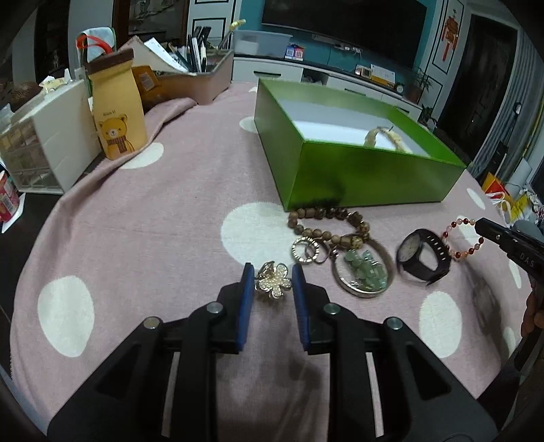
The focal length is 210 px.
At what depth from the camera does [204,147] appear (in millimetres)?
244

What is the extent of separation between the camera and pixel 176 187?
0.625 feet

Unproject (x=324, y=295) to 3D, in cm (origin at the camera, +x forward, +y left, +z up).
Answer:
(9.0, -2.5, -3.7)

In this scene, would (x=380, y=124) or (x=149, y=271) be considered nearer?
(x=149, y=271)

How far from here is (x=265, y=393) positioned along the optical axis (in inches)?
3.58

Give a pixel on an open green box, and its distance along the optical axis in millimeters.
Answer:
(374, 170), 170 millimeters

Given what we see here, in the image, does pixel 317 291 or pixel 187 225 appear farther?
pixel 187 225

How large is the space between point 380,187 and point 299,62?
178.8 centimetres

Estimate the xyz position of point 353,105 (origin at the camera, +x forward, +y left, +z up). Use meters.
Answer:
(0.318, -0.147, 0.198)

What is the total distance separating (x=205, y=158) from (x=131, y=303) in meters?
0.173

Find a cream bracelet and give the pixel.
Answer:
[384, 136]

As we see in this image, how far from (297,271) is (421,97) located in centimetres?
285.8

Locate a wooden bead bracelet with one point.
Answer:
[323,224]

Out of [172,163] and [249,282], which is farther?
[172,163]

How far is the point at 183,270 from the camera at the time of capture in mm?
138

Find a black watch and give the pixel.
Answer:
(423, 258)

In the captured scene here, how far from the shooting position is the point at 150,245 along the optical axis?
14.5 cm

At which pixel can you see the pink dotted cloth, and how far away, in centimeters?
[153, 238], 15.0 centimeters

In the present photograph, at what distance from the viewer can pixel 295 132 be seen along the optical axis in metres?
0.148

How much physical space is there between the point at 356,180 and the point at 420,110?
2.476m

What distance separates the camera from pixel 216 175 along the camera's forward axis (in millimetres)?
211

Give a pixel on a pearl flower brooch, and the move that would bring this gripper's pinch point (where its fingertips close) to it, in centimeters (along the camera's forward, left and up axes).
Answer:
(274, 282), offset (-1.6, -0.2, -0.3)

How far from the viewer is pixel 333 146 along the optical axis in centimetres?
14.3
